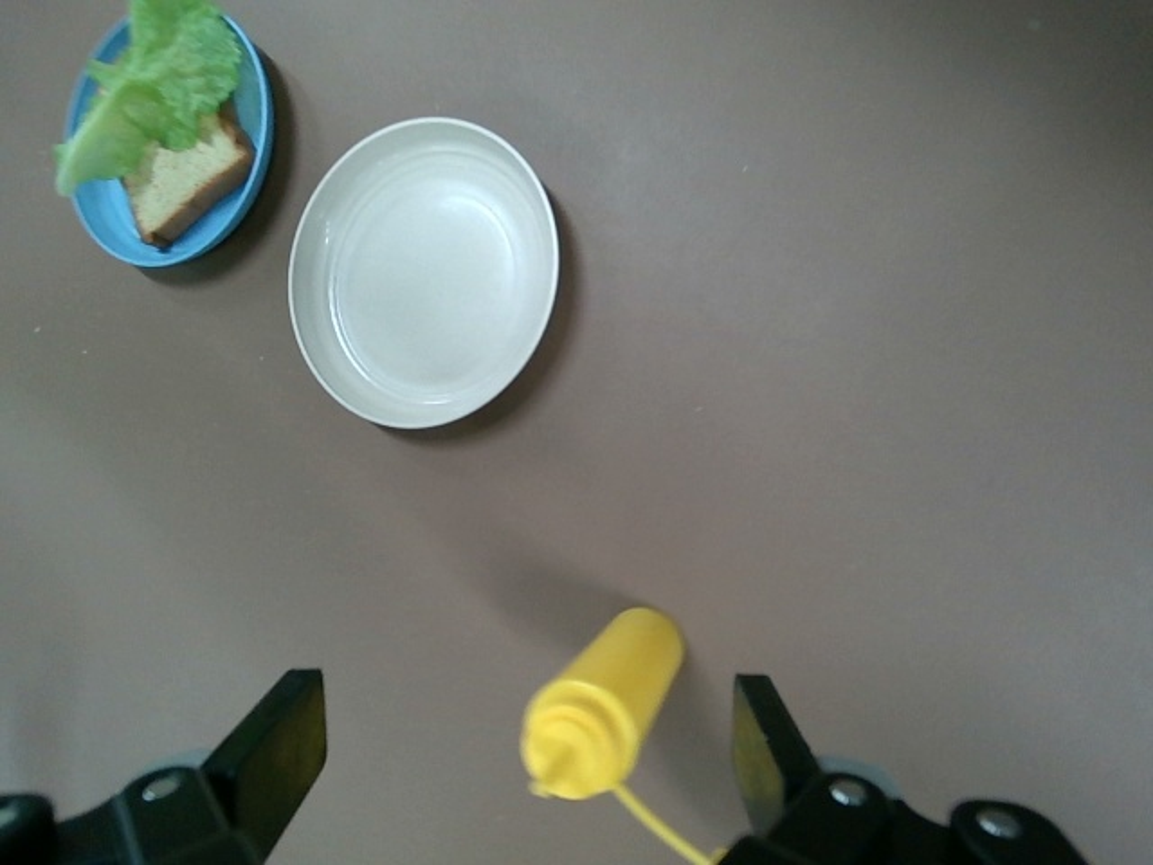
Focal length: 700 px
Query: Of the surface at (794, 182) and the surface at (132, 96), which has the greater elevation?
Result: It's the surface at (132, 96).
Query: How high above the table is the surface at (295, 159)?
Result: Its height is 0.0 inches.
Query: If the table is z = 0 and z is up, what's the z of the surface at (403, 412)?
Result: Its height is 0.8 inches.
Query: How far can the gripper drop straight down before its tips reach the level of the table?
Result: The tips are 10.2 inches up.
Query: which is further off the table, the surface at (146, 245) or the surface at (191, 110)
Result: It's the surface at (191, 110).
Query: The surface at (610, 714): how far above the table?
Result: Its height is 5.4 inches.
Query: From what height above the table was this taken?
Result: The camera is at 16.2 inches.
